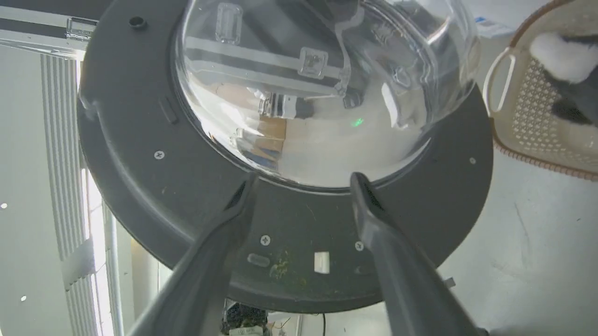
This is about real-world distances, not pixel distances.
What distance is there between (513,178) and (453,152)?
1.186 ft

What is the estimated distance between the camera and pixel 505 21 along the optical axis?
419 millimetres

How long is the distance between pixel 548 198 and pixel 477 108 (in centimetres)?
29.4

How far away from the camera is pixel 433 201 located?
0.223 metres

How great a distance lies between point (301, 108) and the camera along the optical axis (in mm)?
192

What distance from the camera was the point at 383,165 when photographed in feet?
0.713

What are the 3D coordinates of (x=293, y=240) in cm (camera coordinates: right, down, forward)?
(-0.4, 5.8, 17.8)

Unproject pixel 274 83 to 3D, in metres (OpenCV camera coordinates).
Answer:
(-0.020, -0.068, 0.189)

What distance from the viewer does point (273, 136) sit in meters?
0.190

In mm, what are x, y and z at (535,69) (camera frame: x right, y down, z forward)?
(404, -165, 371)

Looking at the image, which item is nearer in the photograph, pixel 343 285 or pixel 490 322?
pixel 343 285

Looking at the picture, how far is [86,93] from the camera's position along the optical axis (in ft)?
0.614

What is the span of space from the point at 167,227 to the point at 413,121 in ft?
0.758

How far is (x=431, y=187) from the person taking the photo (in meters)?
0.229

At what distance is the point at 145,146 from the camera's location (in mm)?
184

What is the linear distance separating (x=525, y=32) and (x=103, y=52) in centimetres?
56.0

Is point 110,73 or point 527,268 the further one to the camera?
point 527,268

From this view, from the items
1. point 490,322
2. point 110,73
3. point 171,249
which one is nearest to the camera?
point 171,249

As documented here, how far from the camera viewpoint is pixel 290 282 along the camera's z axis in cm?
16.9

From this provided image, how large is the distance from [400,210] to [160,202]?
0.203 metres

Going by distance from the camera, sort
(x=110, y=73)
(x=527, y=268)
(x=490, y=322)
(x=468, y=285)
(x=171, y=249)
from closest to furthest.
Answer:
(x=171, y=249) < (x=110, y=73) < (x=527, y=268) < (x=490, y=322) < (x=468, y=285)

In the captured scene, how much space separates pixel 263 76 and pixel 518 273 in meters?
0.604

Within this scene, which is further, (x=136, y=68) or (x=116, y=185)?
(x=136, y=68)
